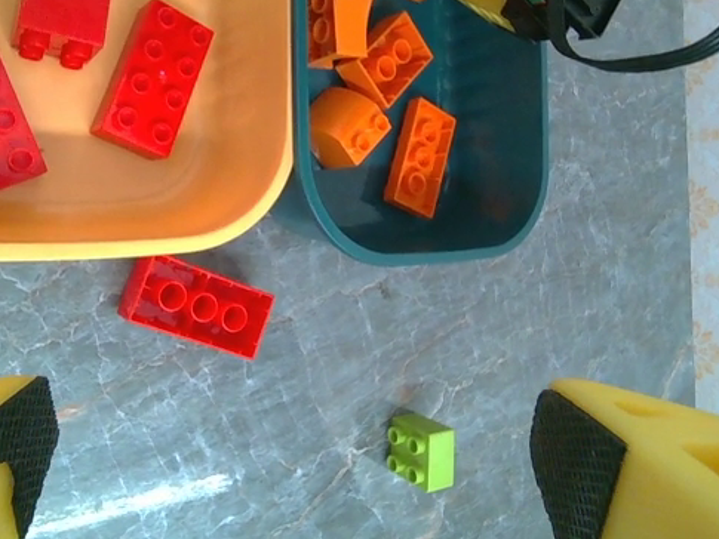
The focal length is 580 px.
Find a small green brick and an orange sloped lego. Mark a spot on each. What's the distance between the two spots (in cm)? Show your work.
Small green brick: pixel (420, 458), depth ≈ 31.6 cm
Orange sloped lego: pixel (398, 58), depth ≈ 32.1 cm
Gap in the image plane ≈ 21.9 cm
Depth gap = 32.1 − 31.6 = 0.5 cm
Distance = √(gap in the image plane² + depth gap²) = √(21.9² + 0.5²) = 21.9 cm
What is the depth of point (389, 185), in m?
0.332
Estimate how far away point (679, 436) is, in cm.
7.0
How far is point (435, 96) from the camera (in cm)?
36.1
